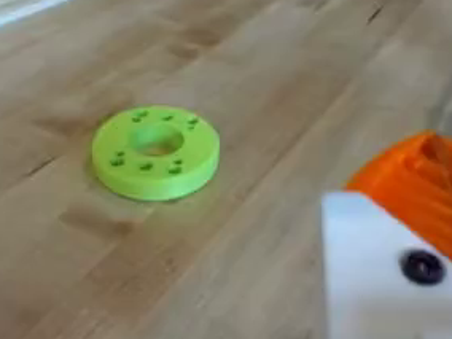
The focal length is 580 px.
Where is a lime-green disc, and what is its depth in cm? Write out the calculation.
Position in the image: (156, 140)
Edges: (91, 152), (218, 152)
Span in the image = 218 - 91 = 127 px
Real span ~ 8.6 cm
Distance = focal length * real span / span in the image = 580 * 8.6 / 127 = 39.3 cm
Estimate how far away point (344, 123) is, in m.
0.489
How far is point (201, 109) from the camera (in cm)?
48.2
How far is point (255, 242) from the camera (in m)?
0.372
